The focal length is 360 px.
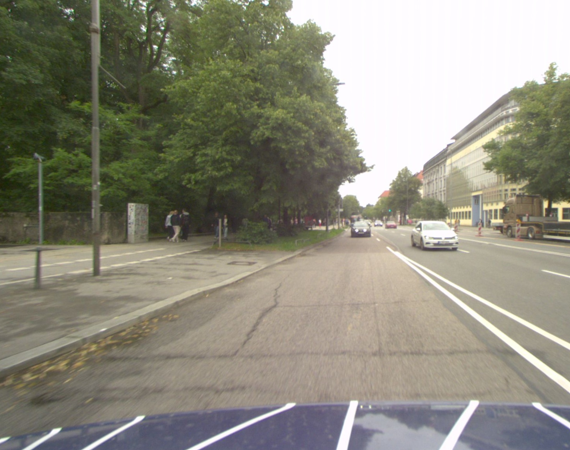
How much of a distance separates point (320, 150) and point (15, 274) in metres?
11.6

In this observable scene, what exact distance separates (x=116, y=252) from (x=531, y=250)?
1799 cm

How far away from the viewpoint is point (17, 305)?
7.59 m

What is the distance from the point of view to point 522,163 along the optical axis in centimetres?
2774

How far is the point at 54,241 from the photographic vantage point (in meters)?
18.7

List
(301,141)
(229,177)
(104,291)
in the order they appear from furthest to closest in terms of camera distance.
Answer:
1. (229,177)
2. (301,141)
3. (104,291)

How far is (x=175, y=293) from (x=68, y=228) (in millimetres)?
12523

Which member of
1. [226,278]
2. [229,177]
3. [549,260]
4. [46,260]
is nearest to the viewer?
[226,278]

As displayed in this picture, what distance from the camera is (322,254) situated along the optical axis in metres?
17.1

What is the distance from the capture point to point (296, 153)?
16125 millimetres

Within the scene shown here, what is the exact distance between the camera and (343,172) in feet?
62.3

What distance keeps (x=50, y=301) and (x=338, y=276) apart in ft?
21.0

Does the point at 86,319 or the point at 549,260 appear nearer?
the point at 86,319

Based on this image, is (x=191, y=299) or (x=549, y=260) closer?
(x=191, y=299)

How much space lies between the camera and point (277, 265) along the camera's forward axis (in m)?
13.1

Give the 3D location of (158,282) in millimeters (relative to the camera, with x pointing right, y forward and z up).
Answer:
(-3025, 9812, -1430)

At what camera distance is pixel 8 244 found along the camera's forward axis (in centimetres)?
1925

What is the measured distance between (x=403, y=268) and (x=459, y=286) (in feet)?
9.92

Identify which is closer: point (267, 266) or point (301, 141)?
point (267, 266)

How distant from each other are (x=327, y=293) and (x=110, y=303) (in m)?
4.18

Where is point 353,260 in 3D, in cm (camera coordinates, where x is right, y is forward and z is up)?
(289, 1425, -143)

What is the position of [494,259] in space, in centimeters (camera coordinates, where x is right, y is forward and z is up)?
(793, 1212, -129)

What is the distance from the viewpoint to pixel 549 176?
78.8 feet
